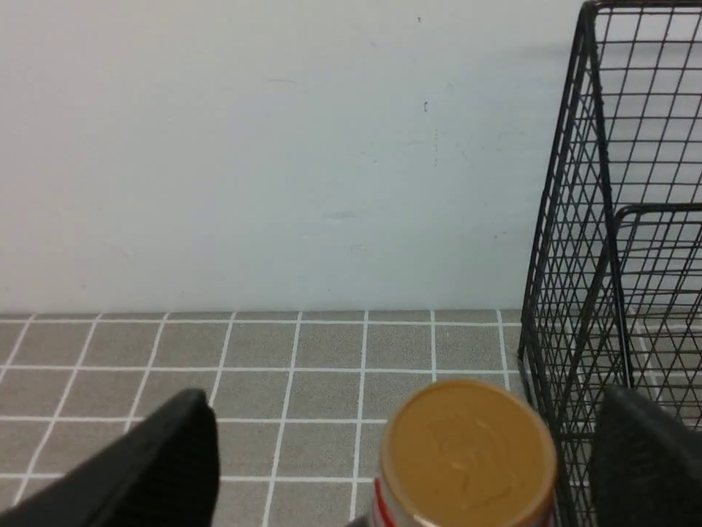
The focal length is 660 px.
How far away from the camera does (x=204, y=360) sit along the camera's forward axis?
0.473 meters

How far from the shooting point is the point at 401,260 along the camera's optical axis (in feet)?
1.512

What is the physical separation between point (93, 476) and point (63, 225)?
1.340ft

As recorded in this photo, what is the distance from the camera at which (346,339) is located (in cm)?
48.1

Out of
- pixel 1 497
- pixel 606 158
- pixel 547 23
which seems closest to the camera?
pixel 606 158

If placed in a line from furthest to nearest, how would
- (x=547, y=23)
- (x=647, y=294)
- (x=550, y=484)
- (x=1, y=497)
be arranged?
(x=647, y=294), (x=1, y=497), (x=547, y=23), (x=550, y=484)

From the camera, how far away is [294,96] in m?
0.383

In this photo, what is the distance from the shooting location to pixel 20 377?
1.538ft

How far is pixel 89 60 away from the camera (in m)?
0.379

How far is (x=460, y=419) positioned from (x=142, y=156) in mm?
341

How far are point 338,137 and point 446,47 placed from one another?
0.084 m

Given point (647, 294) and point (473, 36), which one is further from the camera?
point (647, 294)

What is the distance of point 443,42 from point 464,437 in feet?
0.915

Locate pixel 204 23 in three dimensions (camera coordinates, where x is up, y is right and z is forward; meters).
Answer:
(0.128, -0.078, 0.360)

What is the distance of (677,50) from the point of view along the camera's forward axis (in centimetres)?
34.8

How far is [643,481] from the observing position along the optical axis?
0.096m

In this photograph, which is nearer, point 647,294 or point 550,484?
point 550,484

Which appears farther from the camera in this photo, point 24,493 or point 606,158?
point 24,493

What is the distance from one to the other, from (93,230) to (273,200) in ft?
0.419

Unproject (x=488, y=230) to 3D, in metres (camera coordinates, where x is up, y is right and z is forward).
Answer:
(0.022, 0.092, 0.438)

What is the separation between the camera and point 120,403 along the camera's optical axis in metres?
0.448

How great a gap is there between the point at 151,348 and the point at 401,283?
0.606 ft

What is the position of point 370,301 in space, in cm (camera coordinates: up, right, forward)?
(-2.9, 1.5, 49.2)
